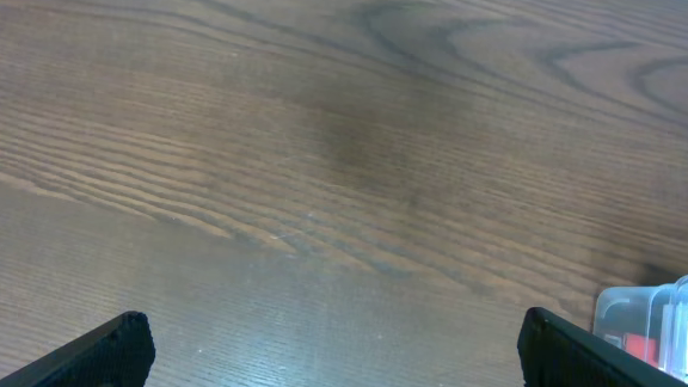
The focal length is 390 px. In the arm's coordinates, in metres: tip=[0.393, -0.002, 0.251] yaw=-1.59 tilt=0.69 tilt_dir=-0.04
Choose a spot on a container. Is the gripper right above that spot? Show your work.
Container: at (649, 317)
Where the gripper would land: (319, 297)
Error right in the picture: about 0.254 m
Error up in the picture: about -0.013 m
Picture right, in the arm's axes = (cos(yaw), sin(yaw)) = (cos(-1.59), sin(-1.59)) = (-0.019, -1.000)
Picture up, in the arm's axes = (-sin(yaw), cos(yaw)) = (1.000, -0.019)
Move = error right * picture right + error up * picture up = 0.254 * (-0.019, -1.000) + (-0.013) * (1.000, -0.019) = (-0.018, -0.254) m
Target = tip + move = (0.393, -0.002) + (-0.018, -0.254) = (0.375, -0.256) m
Length of the move = sqrt((-0.018)^2 + (-0.254)^2) = 0.255 m
Lined up (within 0.02 m)? 0.255 >= 0.02, so no
